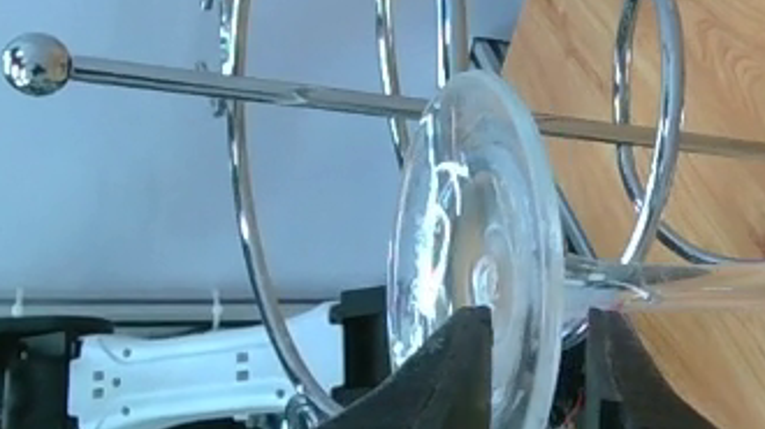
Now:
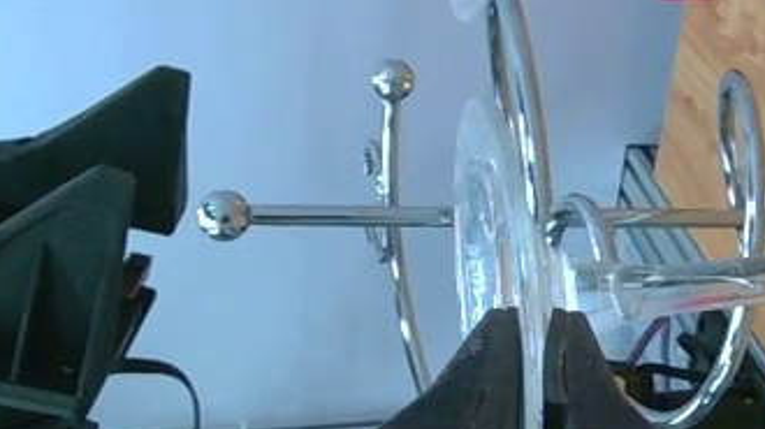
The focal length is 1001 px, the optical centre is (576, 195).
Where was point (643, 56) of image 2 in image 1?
out of view
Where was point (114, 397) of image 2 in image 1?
out of view
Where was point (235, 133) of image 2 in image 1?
out of view
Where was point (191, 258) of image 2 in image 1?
out of view
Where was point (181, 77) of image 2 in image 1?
out of view
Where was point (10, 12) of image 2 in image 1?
out of view
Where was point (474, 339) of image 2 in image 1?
on the gripper
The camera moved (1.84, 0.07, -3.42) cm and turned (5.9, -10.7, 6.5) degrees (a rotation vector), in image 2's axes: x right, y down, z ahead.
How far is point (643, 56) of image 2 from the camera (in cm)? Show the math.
Match in image 1: out of view, so can't triangulate
Depth ≈ 82.9 cm
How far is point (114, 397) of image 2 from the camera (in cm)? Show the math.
Match in image 1: out of view, so can't triangulate
Depth ≈ 86.6 cm
